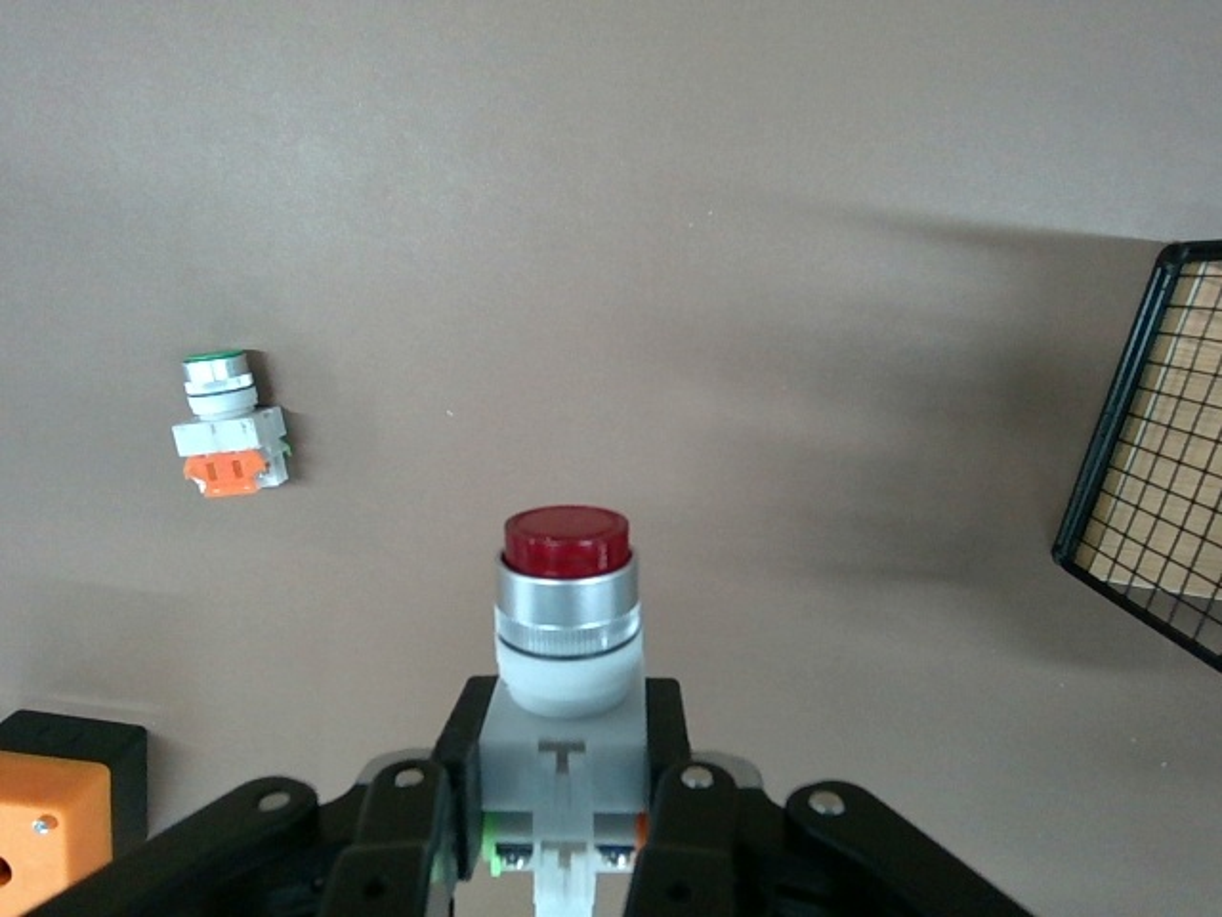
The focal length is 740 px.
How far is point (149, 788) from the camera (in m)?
0.406
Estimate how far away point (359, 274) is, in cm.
33.2
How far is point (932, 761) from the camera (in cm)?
40.5
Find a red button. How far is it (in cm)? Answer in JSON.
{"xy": [554, 543], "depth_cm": 13.0}
